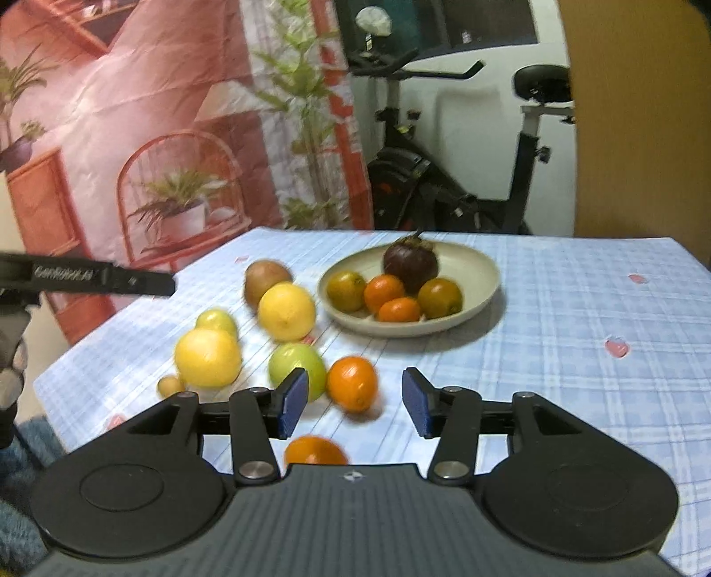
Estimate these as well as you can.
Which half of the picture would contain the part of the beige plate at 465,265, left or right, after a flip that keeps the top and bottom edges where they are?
left
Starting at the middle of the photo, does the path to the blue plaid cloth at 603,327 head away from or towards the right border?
towards
